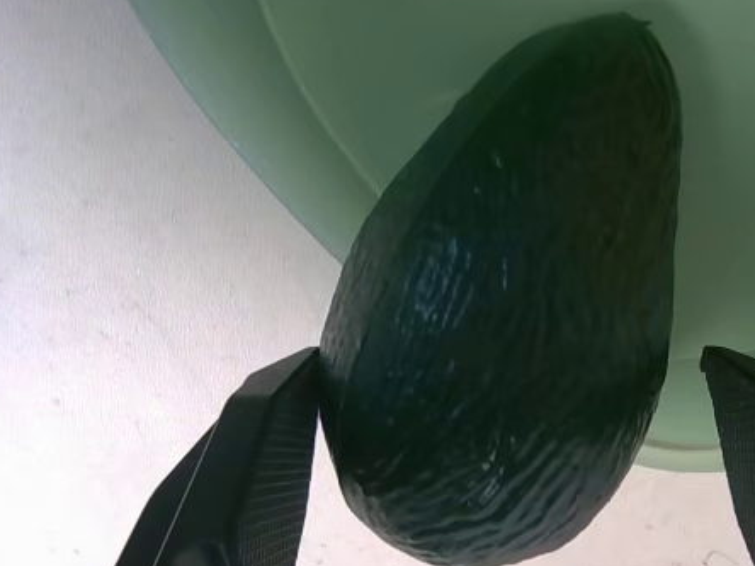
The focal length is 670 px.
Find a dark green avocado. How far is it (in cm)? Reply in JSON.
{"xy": [499, 323], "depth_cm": 9.3}
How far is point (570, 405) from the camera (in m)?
0.10
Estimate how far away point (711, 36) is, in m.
0.12
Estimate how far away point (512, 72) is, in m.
0.10
